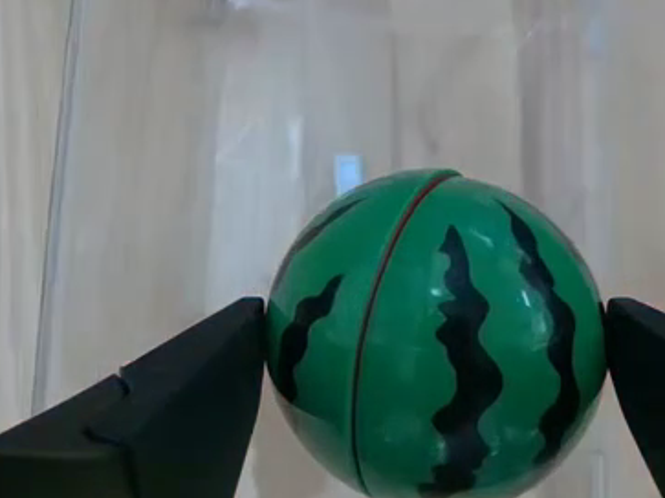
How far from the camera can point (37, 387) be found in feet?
0.65

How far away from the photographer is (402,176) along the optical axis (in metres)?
0.10

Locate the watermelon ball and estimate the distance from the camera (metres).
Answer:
(436,337), 0.084 metres

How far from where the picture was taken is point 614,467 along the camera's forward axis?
201mm

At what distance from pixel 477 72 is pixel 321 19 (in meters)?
0.06

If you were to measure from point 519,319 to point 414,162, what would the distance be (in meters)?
0.13

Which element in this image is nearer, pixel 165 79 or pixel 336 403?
pixel 336 403

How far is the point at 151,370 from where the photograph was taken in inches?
3.12

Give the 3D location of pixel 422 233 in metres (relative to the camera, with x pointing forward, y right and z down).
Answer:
(0.089, 0.014, -0.002)

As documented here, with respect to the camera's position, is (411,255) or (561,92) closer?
(411,255)

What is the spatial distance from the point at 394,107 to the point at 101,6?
105 millimetres

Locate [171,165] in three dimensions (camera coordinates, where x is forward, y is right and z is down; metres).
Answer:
(0.203, -0.053, -0.028)

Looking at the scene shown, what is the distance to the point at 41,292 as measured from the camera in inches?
7.83

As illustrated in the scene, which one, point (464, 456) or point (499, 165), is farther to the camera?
point (499, 165)

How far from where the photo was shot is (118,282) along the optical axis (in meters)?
0.20

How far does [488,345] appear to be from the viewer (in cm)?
8.3

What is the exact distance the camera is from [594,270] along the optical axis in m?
0.20

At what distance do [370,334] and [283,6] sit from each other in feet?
0.52
